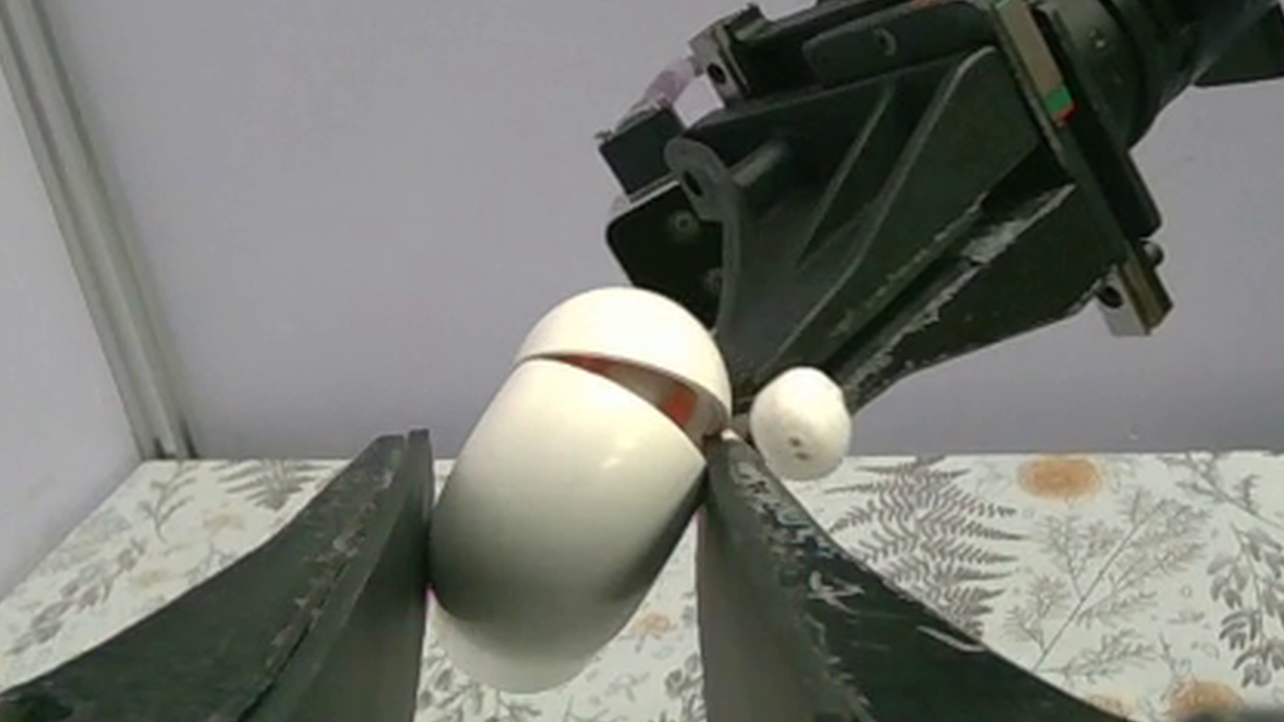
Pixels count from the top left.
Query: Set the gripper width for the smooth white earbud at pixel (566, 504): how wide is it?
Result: 0.9 inches
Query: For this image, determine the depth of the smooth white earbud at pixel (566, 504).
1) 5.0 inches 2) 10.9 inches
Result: 1
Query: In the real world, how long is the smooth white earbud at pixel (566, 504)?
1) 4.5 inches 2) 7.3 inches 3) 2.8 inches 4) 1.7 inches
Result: 4
